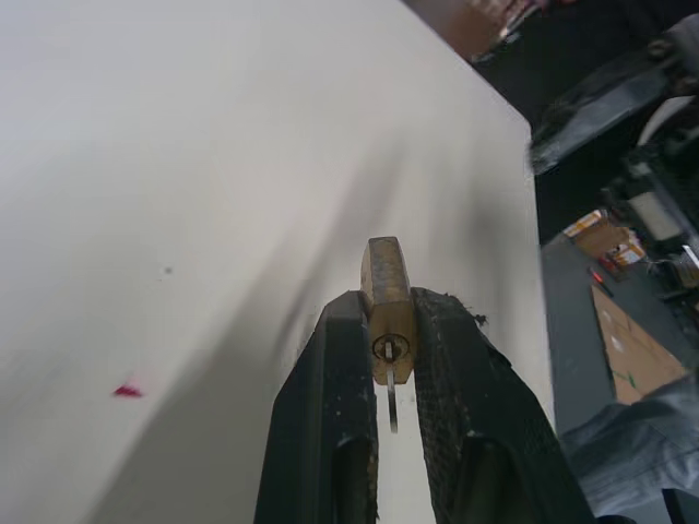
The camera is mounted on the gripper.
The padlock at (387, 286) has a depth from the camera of ten centimetres.
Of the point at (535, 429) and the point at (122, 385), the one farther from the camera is the point at (122, 385).
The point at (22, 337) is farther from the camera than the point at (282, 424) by four centimetres.
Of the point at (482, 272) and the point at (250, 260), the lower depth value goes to the point at (250, 260).
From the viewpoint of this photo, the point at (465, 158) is thirty-four centimetres away.
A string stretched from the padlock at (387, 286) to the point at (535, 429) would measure four centimetres.
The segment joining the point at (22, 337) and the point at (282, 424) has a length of eight centimetres.
